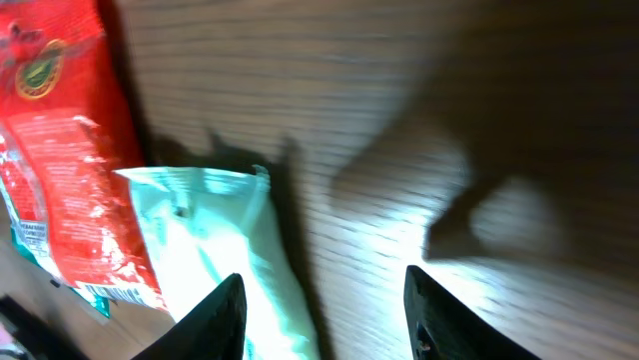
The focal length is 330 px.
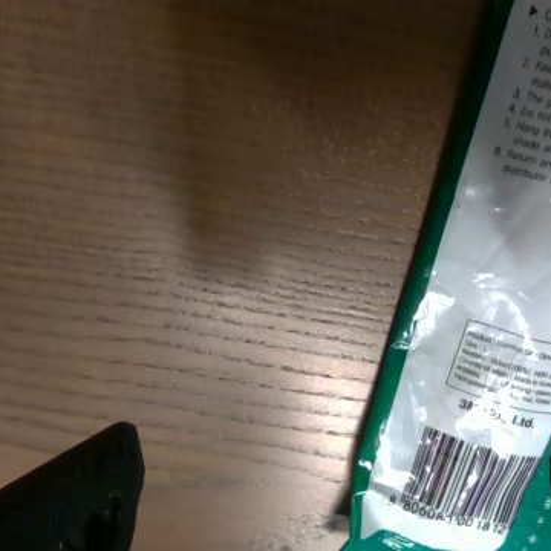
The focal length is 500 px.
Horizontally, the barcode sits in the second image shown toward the right.
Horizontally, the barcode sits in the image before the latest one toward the left.
